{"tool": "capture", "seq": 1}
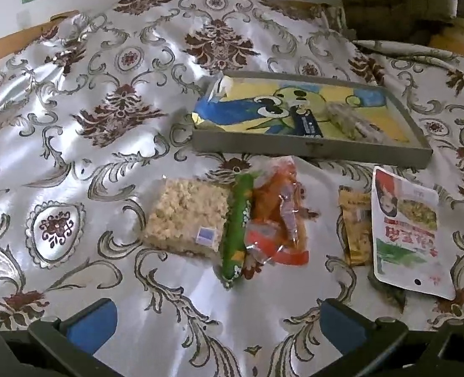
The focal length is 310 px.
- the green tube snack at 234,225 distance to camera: 30.1 centimeters
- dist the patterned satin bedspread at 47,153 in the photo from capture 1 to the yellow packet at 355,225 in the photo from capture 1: 39.4 centimeters
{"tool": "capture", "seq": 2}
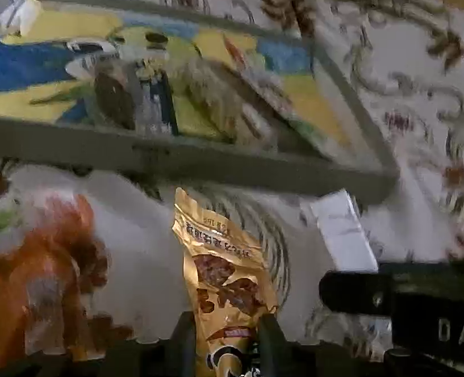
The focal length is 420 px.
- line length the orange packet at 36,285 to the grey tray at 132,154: 12.5 centimeters
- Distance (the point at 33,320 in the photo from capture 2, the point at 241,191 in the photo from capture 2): 16.6 centimeters
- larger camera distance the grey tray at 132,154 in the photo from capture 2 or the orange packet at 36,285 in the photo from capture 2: The grey tray
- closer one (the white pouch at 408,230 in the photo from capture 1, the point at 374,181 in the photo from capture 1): The white pouch at 408,230 in the photo from capture 1
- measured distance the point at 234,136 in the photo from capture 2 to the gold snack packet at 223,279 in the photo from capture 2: 17.9 centimeters
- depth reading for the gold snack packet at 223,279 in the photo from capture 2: 15.4 centimeters
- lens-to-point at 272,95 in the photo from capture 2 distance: 33.8 centimeters
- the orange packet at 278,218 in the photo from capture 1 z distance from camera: 30.9 centimeters
